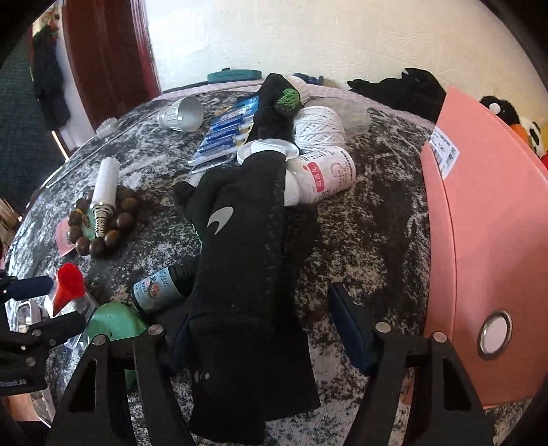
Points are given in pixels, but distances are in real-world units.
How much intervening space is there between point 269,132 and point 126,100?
1581 millimetres

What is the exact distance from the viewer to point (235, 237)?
0.10 meters

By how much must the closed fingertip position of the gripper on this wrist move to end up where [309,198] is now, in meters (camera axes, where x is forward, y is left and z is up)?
(0.039, -0.032, 0.065)

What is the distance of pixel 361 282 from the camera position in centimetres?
14.2

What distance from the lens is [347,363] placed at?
10.9 centimetres

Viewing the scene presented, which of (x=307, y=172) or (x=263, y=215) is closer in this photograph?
(x=263, y=215)

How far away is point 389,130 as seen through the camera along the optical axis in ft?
0.93

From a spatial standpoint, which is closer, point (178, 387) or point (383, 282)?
point (178, 387)

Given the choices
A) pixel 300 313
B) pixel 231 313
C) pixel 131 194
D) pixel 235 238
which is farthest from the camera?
pixel 131 194

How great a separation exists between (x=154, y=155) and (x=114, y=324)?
23.5cm

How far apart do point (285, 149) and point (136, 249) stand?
6.94 inches

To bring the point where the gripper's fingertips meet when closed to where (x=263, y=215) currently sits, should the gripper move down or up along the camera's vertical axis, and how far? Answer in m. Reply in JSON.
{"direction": "up", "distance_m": 0.045}

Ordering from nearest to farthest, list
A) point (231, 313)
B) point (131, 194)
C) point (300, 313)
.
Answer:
point (231, 313) < point (300, 313) < point (131, 194)

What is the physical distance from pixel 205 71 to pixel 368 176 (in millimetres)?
728

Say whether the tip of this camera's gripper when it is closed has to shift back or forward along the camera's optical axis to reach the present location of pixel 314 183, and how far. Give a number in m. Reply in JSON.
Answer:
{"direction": "forward", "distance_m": 0.035}

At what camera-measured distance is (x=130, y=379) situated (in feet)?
0.30

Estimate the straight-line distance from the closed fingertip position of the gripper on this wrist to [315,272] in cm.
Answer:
3.9

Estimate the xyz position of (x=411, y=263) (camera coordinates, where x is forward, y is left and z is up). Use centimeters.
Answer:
(14.8, -12.1, -2.6)

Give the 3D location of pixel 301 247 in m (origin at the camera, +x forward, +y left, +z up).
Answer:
(0.158, -0.025, -0.011)

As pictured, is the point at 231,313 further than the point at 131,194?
No

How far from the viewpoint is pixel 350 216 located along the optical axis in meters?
0.18

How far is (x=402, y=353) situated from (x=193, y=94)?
59.1 centimetres

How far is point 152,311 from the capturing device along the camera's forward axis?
12.5cm

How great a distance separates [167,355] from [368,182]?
0.748ft

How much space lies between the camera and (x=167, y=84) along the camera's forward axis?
0.65 m

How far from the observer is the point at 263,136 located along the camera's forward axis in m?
0.21

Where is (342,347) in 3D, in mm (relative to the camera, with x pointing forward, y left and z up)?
(116, -48, -74)
